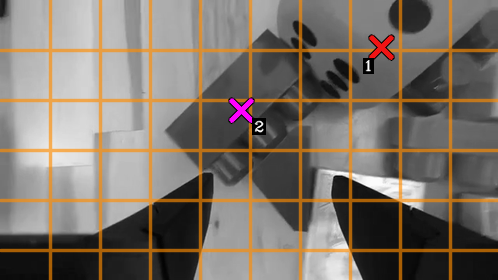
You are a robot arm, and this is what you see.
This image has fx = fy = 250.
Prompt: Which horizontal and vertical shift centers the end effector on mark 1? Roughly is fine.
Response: right by 2 inches and up by 2 inches

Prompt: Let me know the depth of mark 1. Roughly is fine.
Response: 4 inches

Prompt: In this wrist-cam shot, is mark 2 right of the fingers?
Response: no

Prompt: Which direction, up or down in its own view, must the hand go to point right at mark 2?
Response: up

